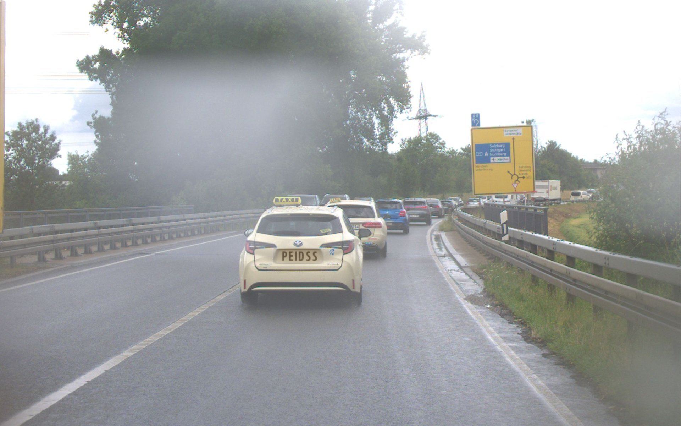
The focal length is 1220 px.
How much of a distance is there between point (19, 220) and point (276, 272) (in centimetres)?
541

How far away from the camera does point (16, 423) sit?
27.3 feet

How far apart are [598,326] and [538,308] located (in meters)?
2.64

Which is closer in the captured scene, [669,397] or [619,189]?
[669,397]

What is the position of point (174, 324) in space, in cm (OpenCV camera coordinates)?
(-203, 143, 1508)

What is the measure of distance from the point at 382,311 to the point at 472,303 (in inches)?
79.8

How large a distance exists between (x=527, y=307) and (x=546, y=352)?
137 inches

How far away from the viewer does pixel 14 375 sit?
10463mm

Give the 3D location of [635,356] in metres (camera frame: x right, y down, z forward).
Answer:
(2.51, 1.24, 10.25)

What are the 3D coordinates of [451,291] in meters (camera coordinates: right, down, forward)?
(1.89, 1.38, 20.31)

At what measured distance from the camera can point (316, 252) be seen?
16.5 metres

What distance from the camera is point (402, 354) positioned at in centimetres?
1230

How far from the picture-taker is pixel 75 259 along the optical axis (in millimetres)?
28135

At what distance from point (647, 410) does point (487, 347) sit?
4.63m

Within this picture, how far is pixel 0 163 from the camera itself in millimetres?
11069

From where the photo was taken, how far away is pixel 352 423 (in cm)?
843

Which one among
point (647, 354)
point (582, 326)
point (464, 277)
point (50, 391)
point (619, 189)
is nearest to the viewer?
point (50, 391)

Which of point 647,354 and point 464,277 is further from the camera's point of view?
point 464,277

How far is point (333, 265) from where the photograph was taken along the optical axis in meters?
16.5

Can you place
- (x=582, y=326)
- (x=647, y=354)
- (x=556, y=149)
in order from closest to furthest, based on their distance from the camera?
(x=647, y=354), (x=582, y=326), (x=556, y=149)

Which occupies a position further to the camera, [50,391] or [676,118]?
[676,118]

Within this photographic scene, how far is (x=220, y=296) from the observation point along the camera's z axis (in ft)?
63.2

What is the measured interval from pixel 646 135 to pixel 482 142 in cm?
6003
